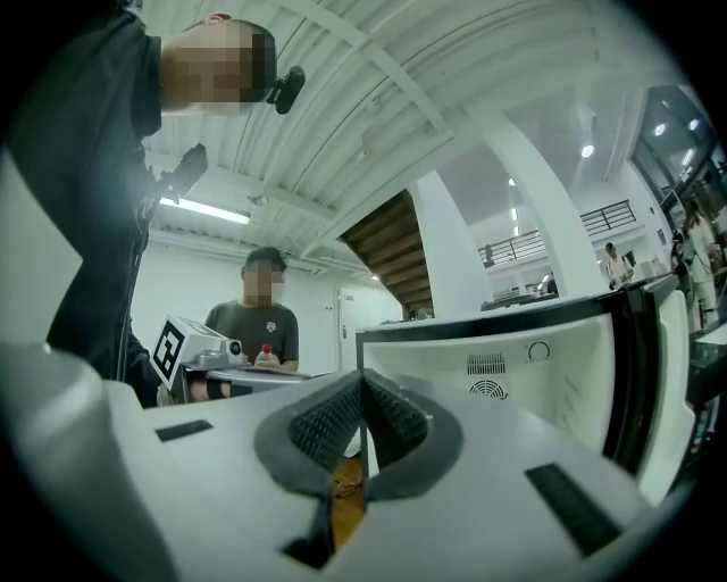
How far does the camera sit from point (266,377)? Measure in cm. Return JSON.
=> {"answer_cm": 13.6}
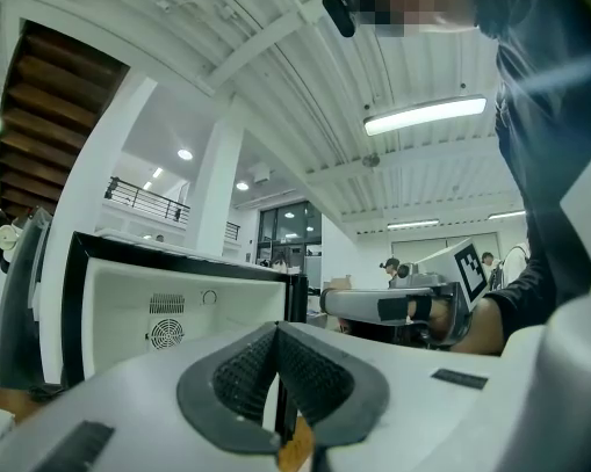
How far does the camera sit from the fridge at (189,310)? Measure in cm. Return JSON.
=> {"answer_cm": 39.1}
